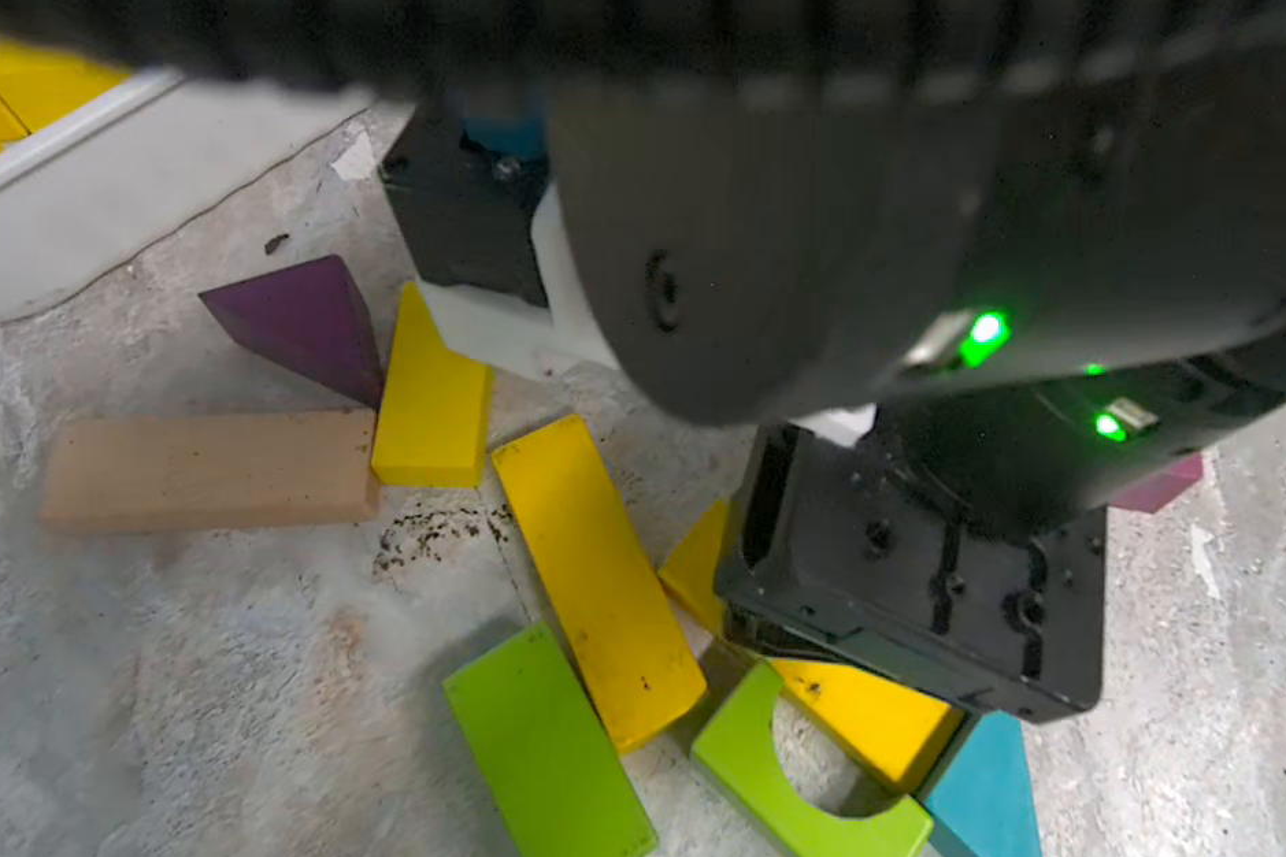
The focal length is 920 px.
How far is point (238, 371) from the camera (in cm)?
29.5
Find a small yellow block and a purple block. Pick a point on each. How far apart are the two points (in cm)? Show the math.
Small yellow block: at (434, 418), depth ~ 27.8 cm
Purple block: at (297, 315), depth ~ 27.2 cm
Gap in the image plane ~ 4.8 cm
Depth gap = 27.8 - 27.2 = 0.6 cm
Straight-line distance = sqrt(gap in the image plane**2 + depth gap**2) = sqrt(4.8**2 + 0.6**2) = 4.8 cm
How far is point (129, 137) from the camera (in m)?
0.264
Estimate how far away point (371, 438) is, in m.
0.275
